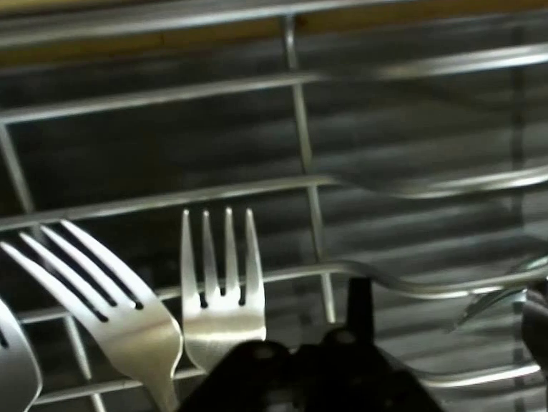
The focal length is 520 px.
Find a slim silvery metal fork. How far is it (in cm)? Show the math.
Pixel: (223, 323)
Edge pixels: (181, 291), (263, 287)
Size in the image = √((263 - 181)² + (291 - 287)²) = 82 px
Actual size ≈ 2.6 cm
Depth = focal length · actual size / size in the image = 520 · 2.6 / 82 = 16.5 cm
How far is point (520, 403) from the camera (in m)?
0.223
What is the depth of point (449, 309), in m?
0.204
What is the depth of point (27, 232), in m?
0.162
